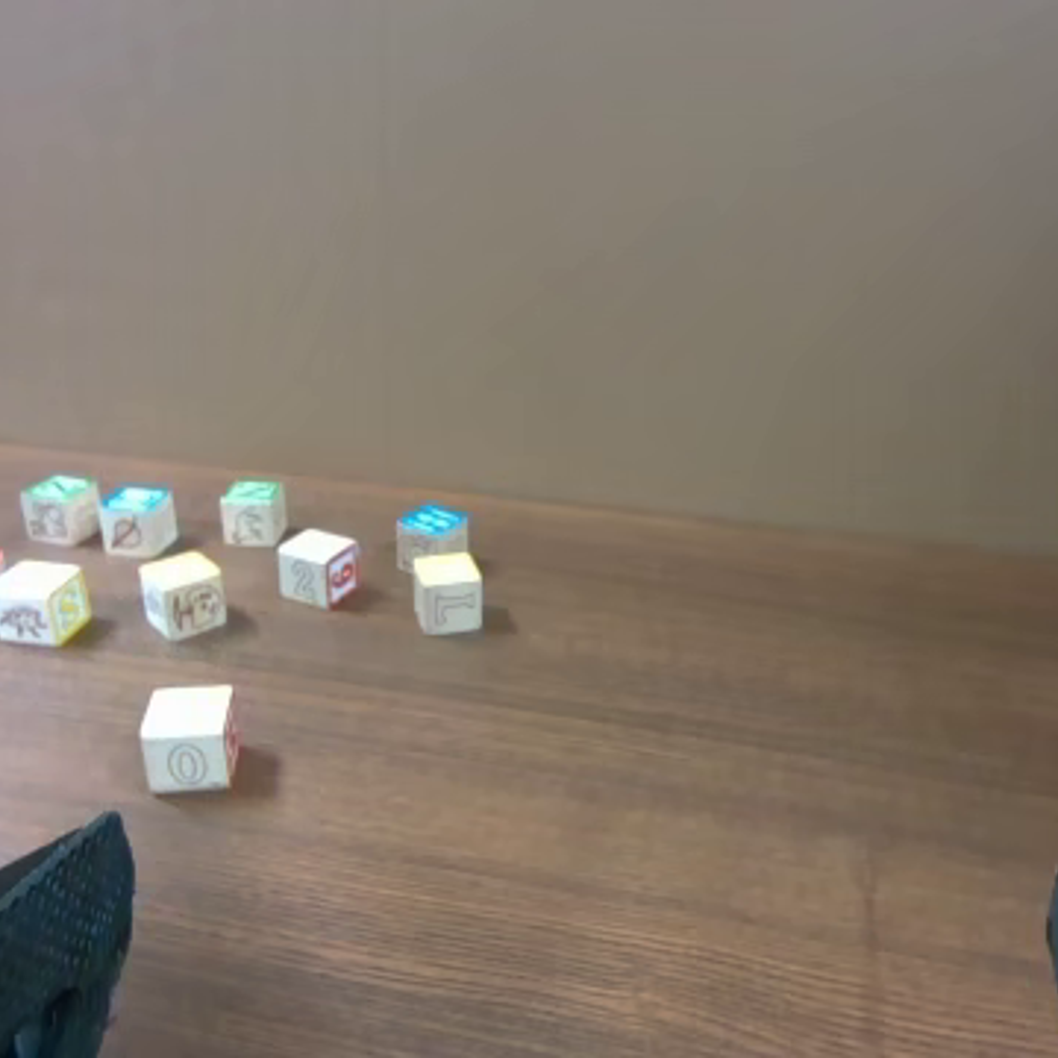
**Question:** Is the pale cube located at (186,733) nearer the camera than the oval-marked cube located at (36,601), or is it the reverse? Reply in plain English.
**Answer:** Of the two, the pale cube located at (186,733) and the oval-marked cube located at (36,601), the one nearest the camera is the pale cube.

**Question:** How broad is the pale cube located at (186,733) in cm? Reply in plain English.
**Answer:** Measured across, the pale cube located at (186,733) comes to 3.4 centimeters.

